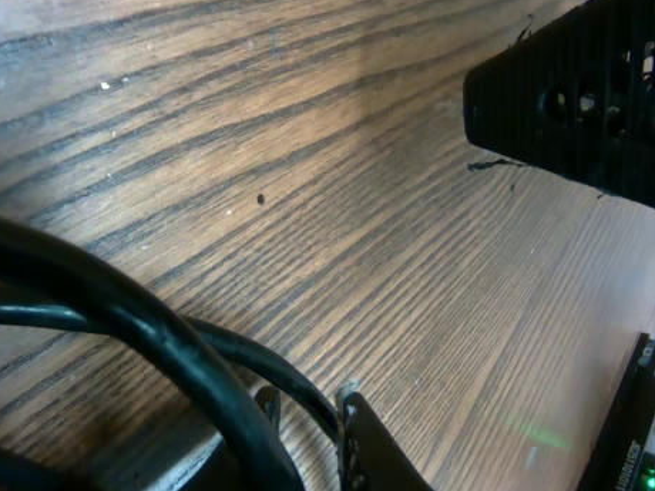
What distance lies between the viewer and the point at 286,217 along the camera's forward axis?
10.3 centimetres

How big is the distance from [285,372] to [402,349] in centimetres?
5.1

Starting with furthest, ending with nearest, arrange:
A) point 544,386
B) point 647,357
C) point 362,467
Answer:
1. point 647,357
2. point 544,386
3. point 362,467

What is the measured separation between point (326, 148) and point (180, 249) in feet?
0.142

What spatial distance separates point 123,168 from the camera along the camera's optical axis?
7.6cm

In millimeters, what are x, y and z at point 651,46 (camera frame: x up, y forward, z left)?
(33, 76, -53)

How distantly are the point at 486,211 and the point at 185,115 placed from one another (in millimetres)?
124

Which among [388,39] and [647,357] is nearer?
[388,39]

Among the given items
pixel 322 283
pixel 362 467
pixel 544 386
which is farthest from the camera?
pixel 544 386

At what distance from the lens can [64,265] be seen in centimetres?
5.7

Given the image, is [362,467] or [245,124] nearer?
[362,467]

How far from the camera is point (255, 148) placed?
95 mm

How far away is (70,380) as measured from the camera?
0.243 feet

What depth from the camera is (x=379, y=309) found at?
133 mm

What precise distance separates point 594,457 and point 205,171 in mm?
386

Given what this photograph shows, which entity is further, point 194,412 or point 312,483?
point 312,483

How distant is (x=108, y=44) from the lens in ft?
0.236

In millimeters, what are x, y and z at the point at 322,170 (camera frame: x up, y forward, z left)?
(18, 110, 1)

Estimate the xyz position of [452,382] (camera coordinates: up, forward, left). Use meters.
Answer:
(-0.050, 0.170, -0.046)

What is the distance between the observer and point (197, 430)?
93 mm

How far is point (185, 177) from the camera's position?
0.084 m

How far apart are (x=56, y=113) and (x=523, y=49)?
0.270 ft

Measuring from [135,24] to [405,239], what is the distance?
0.295 ft
